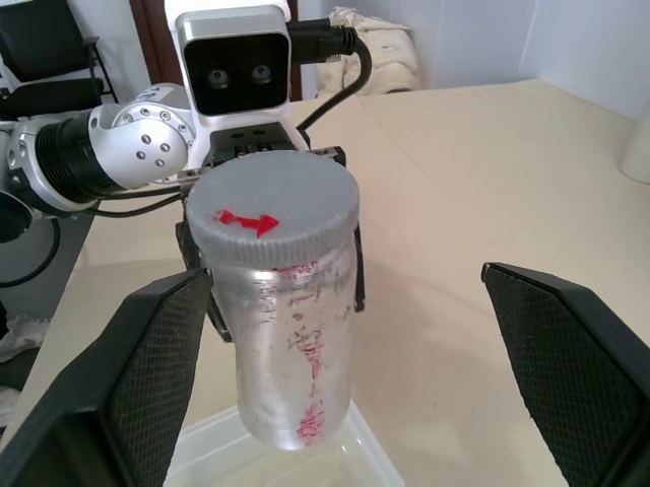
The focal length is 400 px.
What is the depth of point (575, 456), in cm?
6.8
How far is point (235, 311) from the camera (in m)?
0.112
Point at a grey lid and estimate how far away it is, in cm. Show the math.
Position in the image: (303, 190)
Opposite edges: (186, 210), (358, 210)
Size in the image = 358 - 186 = 172 px
True size ~ 4.5 cm
Depth = focal length * true size / size in the image = 400 * 4.5 / 172 = 10.5 cm
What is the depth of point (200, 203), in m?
0.108
